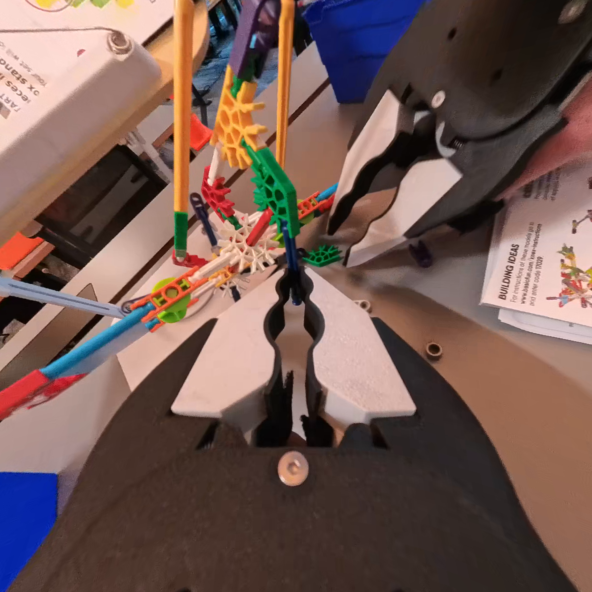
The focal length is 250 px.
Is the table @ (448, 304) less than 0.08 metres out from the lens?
No.
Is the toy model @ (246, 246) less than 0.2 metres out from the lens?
Yes.
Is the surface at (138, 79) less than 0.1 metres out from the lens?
No.
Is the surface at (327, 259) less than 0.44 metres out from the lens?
Yes.
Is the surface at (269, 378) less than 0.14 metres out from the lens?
Yes.
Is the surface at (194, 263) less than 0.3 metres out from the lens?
Yes.
